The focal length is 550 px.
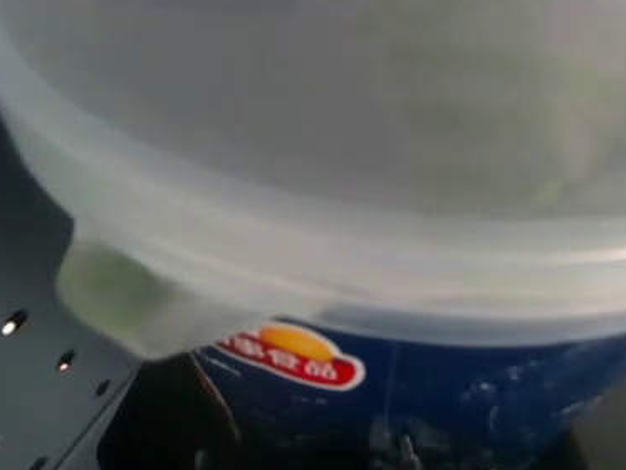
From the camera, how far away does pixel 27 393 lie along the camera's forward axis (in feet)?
0.441

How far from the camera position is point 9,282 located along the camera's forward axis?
0.114 m

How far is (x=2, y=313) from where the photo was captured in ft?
0.382

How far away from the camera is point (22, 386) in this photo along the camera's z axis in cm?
13.2
